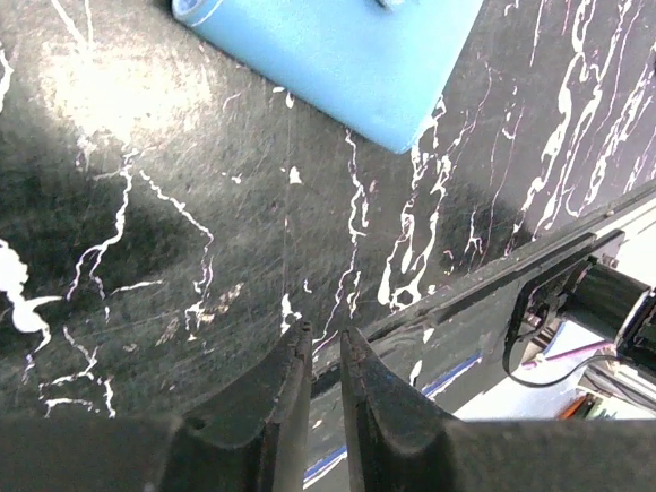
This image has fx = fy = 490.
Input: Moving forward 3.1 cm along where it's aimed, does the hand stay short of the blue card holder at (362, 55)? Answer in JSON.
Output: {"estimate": true}
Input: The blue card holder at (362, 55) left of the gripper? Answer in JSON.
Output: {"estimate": false}
